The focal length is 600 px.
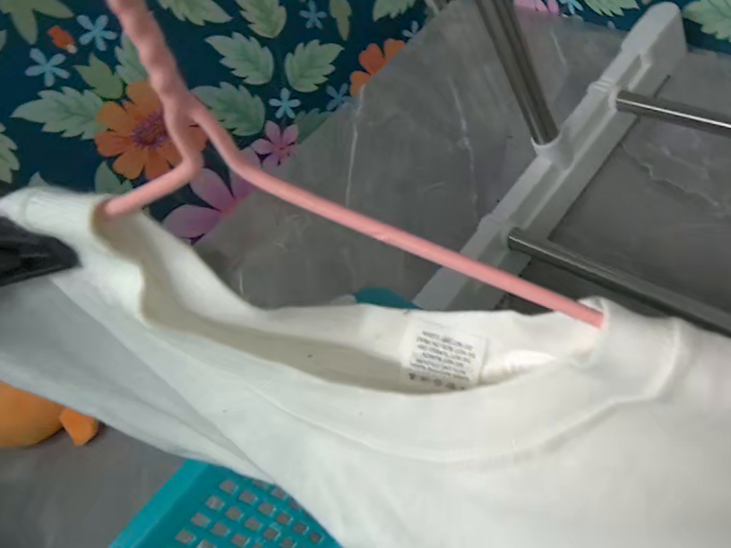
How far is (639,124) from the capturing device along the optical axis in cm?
52.2

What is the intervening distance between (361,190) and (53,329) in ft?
1.491

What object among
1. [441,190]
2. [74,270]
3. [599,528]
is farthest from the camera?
[441,190]

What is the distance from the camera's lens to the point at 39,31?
711 mm

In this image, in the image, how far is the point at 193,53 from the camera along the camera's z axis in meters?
0.770

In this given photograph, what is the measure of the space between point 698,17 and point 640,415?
20.11 inches

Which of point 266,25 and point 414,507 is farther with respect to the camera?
point 266,25

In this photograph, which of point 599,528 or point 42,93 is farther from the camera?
point 42,93

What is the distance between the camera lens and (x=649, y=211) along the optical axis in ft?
1.496

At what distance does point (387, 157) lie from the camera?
2.236 feet

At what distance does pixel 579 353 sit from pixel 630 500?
0.148 ft

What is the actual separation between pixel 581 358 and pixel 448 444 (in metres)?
0.050

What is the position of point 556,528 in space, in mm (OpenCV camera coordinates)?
(57, 73, 173)

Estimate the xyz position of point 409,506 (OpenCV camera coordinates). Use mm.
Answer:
(15, 72, 202)

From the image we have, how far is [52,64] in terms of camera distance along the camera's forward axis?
723 mm

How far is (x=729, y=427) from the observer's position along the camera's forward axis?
151 millimetres

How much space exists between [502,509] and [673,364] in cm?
6.9

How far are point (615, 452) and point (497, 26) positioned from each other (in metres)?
0.311

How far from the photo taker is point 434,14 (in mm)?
873

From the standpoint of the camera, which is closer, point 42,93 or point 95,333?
point 95,333

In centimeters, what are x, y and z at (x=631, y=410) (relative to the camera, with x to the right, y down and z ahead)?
(7.8, 3.8, 16.5)

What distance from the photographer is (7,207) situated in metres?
0.237

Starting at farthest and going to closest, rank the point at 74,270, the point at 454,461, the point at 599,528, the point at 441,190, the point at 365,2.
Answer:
the point at 365,2 → the point at 441,190 → the point at 74,270 → the point at 454,461 → the point at 599,528
